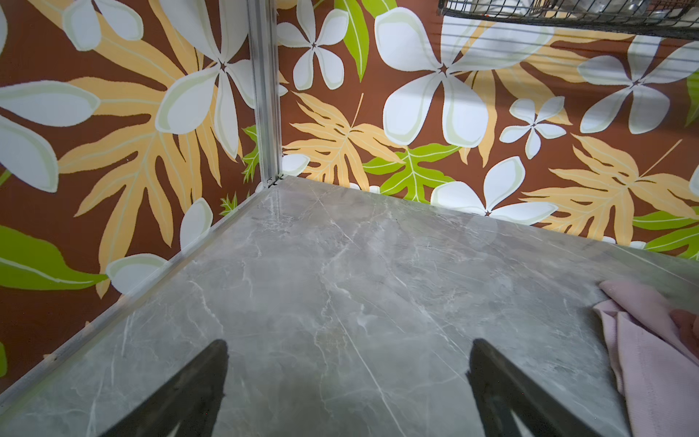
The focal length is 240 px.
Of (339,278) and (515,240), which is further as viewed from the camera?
(515,240)

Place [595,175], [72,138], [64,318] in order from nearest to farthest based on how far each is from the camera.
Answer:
[72,138] → [64,318] → [595,175]

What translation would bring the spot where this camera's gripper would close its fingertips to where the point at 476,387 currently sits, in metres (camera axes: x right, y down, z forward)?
(0.048, 0.008, -0.005)

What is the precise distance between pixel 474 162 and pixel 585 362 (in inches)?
12.67

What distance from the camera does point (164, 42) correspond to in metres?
0.289

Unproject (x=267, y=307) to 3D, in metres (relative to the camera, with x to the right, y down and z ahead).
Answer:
(-0.086, 0.092, 0.263)

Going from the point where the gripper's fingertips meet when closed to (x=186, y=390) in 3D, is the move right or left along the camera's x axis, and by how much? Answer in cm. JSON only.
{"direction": "left", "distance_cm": 4.7}

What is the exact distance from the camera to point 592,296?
0.322 meters

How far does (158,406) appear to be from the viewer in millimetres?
64

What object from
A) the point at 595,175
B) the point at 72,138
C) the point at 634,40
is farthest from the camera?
the point at 595,175

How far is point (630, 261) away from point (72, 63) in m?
0.745

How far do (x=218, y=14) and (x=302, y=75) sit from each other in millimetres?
154

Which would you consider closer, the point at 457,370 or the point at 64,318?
the point at 457,370

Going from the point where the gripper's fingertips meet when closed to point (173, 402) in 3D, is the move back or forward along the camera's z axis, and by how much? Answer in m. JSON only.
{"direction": "back", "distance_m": 0.028}

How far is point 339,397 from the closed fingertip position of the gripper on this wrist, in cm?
13.9

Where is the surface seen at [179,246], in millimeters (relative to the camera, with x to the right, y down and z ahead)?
(-257, 43, 371)

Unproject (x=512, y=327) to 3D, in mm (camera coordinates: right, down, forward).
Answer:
(182, 116, 272)

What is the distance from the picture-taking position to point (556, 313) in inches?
11.55

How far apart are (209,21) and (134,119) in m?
0.176

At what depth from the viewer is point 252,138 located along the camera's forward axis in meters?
0.501

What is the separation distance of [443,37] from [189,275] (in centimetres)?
48.5

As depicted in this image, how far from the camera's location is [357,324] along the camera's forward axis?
0.256 metres

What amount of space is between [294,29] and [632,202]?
2.184 ft

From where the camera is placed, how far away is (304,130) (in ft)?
1.717

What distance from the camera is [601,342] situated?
0.266 metres

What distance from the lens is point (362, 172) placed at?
53.5 centimetres

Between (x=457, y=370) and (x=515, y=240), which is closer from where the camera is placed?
(x=457, y=370)
